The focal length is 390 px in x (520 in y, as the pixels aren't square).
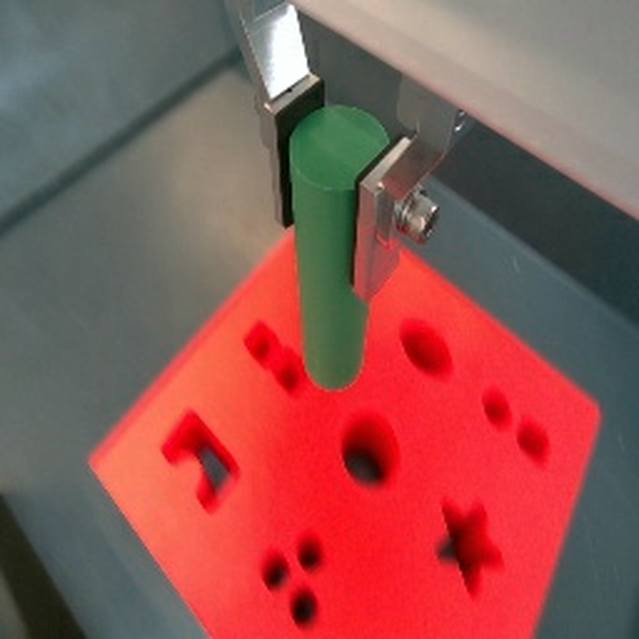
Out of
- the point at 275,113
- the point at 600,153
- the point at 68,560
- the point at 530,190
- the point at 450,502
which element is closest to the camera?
the point at 600,153

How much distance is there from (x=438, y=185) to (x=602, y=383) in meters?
0.200

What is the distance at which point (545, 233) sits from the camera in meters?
0.356

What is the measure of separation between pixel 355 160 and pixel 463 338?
0.602ft

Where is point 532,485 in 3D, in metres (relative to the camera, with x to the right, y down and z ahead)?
(0.132, 0.075, 0.231)

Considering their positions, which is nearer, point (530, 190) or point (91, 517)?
point (91, 517)

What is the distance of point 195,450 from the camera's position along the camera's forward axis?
26.0cm

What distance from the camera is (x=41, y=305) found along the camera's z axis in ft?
1.048

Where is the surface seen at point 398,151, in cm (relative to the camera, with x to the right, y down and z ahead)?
(2.4, -3.6, 11.1)

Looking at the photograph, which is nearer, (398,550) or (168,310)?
(398,550)

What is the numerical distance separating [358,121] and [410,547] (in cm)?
17.2

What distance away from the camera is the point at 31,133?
360mm

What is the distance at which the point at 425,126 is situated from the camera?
0.105 meters

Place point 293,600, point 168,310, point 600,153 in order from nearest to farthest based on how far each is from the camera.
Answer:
point 600,153, point 293,600, point 168,310

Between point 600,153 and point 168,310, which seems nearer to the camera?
point 600,153

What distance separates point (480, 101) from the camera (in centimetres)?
7.1

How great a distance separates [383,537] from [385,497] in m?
0.017

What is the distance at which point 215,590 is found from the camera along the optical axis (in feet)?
0.655

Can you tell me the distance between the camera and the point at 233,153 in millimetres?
407

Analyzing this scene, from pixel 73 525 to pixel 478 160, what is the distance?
0.397 metres

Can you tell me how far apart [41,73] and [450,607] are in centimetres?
46.4

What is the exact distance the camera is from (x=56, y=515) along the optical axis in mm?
256

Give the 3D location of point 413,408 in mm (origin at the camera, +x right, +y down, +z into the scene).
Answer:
(64, 42, 248)
